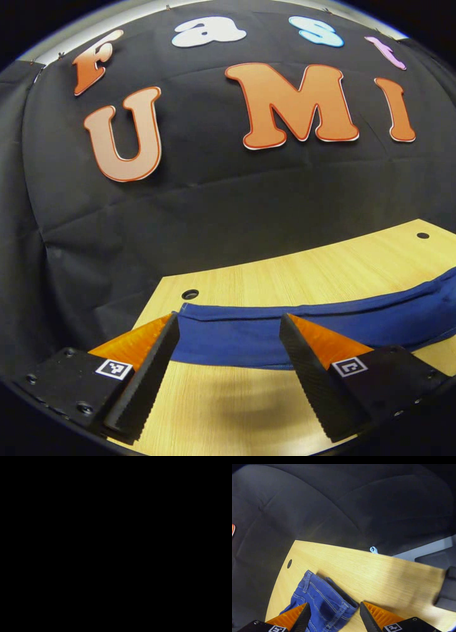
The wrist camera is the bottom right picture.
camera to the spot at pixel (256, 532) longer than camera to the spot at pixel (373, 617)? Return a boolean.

true

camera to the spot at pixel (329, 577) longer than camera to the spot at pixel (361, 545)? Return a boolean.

false

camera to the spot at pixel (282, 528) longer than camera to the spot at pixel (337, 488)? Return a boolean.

true

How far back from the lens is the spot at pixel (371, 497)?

roughly 0.428 meters

